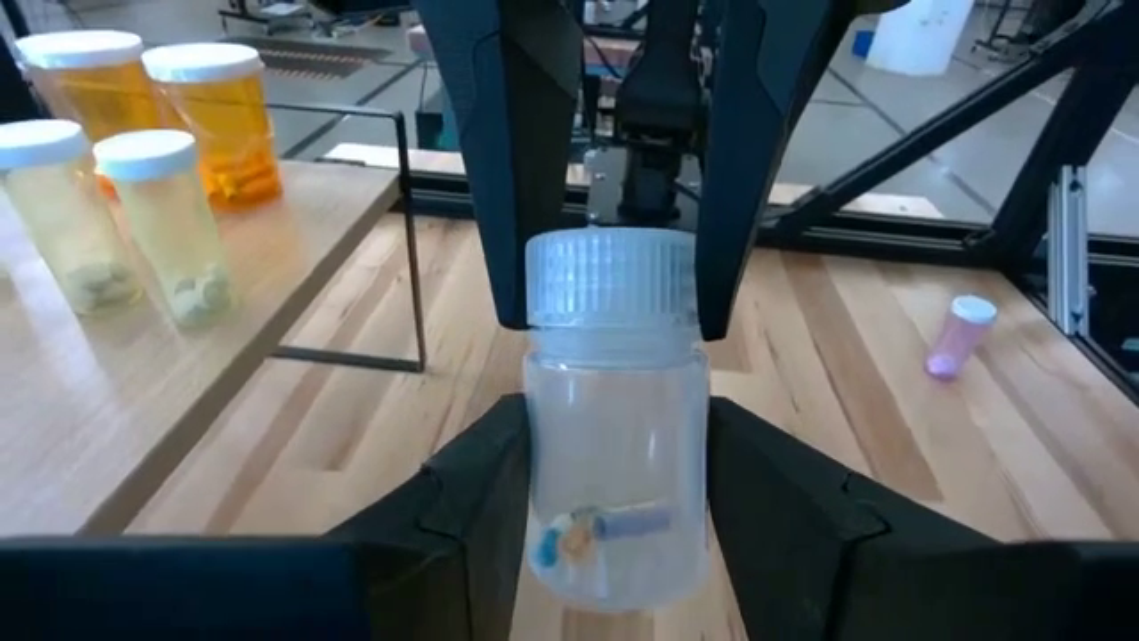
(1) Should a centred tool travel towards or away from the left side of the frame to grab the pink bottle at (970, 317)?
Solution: away from
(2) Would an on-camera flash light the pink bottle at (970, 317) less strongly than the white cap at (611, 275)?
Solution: yes
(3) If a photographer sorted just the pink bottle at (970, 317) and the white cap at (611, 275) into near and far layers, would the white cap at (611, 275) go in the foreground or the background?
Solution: the foreground
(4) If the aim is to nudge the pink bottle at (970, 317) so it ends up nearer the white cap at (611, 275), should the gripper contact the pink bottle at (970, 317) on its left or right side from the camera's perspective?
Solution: right
